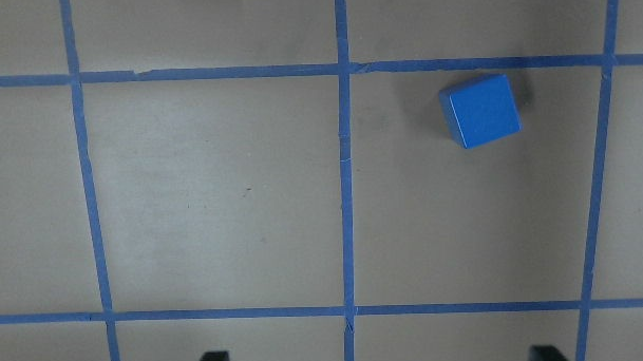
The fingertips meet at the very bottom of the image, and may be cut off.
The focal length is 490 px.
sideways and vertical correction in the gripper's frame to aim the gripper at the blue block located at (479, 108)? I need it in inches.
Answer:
4.0 in to the right and 3.6 in up
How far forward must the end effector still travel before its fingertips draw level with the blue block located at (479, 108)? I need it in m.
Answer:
0.252 m
